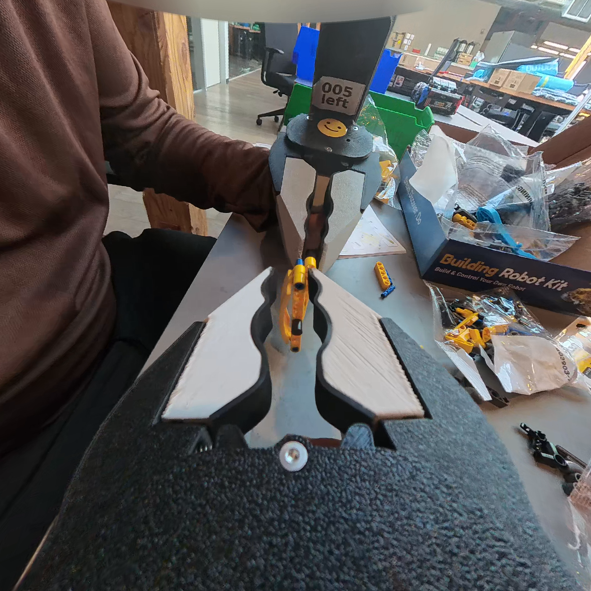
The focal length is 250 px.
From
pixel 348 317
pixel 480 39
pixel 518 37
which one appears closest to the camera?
pixel 348 317

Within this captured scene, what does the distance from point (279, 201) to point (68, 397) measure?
270 mm

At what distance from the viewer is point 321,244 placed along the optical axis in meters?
0.168

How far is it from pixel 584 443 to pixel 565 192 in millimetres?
360

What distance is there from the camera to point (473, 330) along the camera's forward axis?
0.238 metres

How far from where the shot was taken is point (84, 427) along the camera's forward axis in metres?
0.224

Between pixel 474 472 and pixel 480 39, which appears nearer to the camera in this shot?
pixel 474 472

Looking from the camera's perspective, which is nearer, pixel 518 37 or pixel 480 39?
pixel 518 37

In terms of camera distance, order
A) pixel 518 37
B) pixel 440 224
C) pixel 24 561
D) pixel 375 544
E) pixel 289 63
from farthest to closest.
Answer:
1. pixel 518 37
2. pixel 289 63
3. pixel 440 224
4. pixel 24 561
5. pixel 375 544

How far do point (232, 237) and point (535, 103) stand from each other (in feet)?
11.913

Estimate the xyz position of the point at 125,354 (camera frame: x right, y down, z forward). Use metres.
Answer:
(-0.195, 0.068, 0.286)

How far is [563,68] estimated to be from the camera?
3.953 m

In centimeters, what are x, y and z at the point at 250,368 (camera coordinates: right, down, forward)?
(-1.4, 2.2, 7.6)

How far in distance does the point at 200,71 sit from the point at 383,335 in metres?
5.112

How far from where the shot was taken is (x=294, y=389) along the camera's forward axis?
18.4cm

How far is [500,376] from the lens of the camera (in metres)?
0.191

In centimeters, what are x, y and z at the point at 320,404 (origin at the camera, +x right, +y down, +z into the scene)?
(0.8, 3.4, 7.7)

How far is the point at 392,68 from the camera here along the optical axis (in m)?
0.685

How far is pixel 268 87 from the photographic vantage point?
4.638 m

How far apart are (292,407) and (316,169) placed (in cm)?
19.1

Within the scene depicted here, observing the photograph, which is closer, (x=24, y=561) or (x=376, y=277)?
(x=24, y=561)

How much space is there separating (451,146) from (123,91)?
0.365 meters

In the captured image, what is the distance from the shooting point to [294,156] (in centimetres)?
19.9
